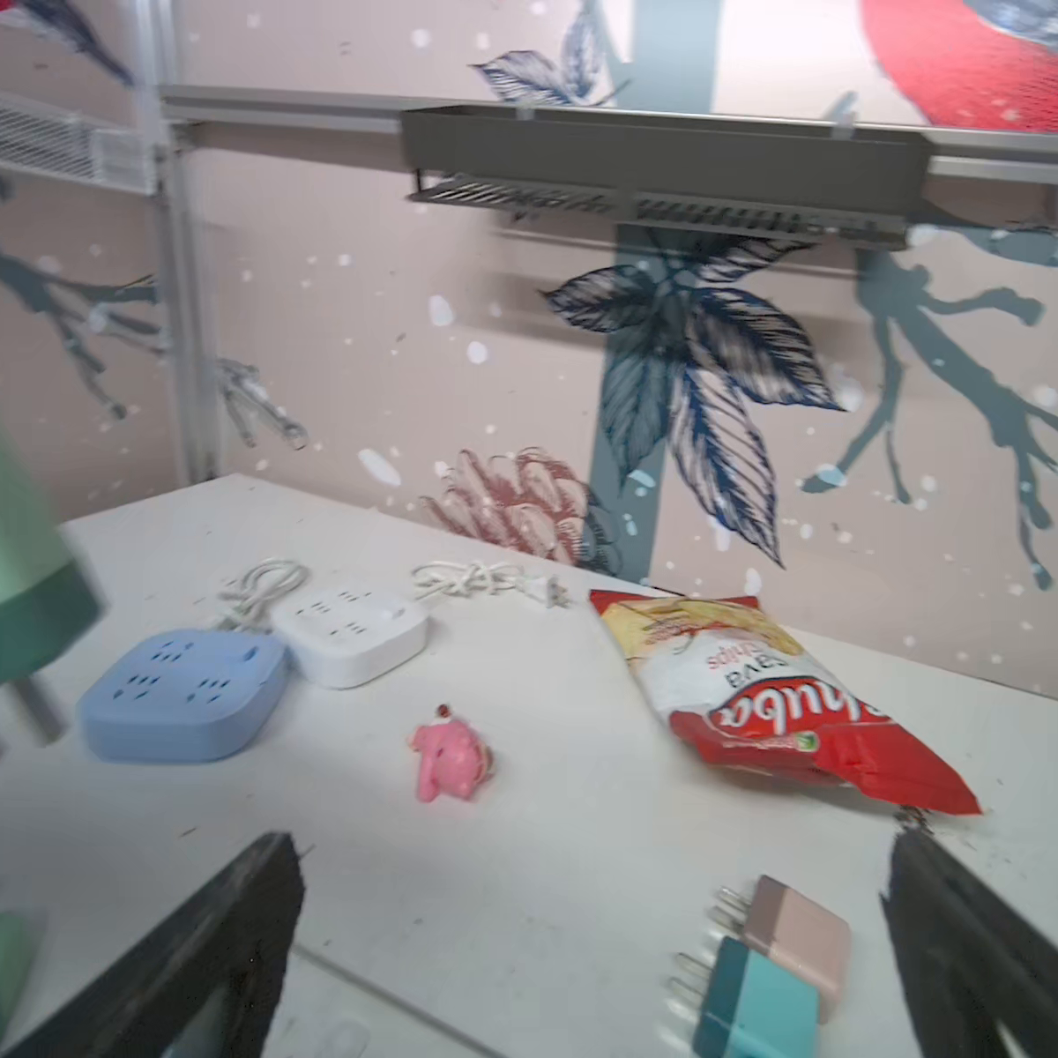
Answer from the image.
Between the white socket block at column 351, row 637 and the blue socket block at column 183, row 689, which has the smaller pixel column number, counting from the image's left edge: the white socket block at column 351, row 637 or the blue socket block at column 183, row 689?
the blue socket block
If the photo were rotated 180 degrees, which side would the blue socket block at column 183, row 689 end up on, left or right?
right
